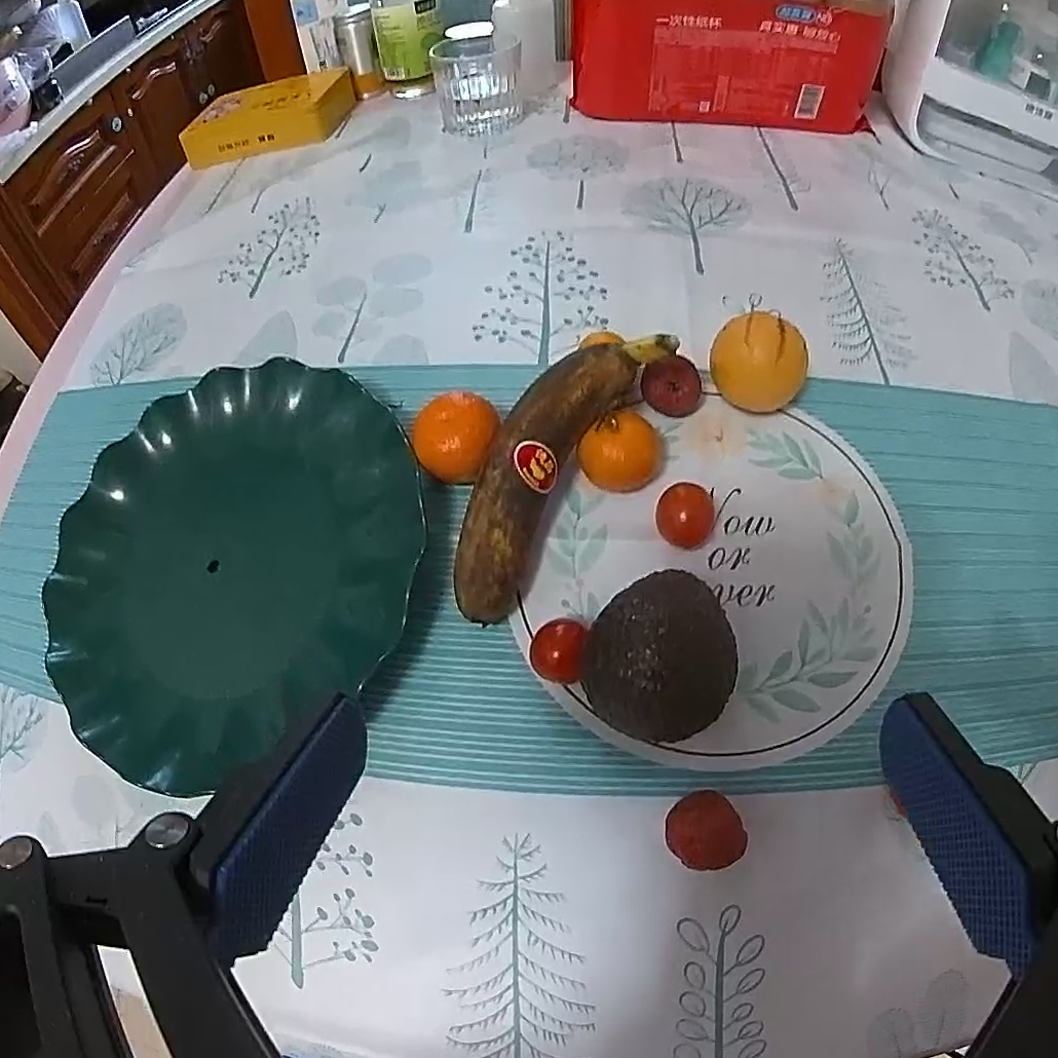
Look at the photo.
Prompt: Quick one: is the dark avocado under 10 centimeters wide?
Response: yes

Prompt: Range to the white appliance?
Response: 39.0 centimeters

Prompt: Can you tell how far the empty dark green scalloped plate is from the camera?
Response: 28.2 centimeters

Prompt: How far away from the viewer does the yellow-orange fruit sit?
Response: 30.4 centimeters

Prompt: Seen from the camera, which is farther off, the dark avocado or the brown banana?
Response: the brown banana

